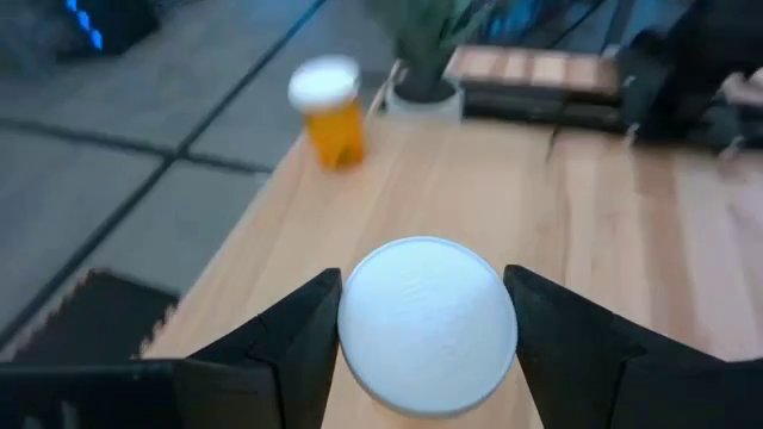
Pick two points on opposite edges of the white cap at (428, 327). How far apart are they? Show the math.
Actual span: about 4.4 cm
Opposite edges: (339, 327), (516, 327)
Span in the image = 516 - 339 = 177 px
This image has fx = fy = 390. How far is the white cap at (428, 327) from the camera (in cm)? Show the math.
Distance = focal length * actual span / span in the image = 390 * 4.4 / 177 = 9.7 cm
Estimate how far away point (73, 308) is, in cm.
139.7
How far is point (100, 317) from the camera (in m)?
1.359
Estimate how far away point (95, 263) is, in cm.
152.0
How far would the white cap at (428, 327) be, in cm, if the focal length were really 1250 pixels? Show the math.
Distance = focal length * actual span / span in the image = 1250 * 4.4 / 177 = 31.1 cm
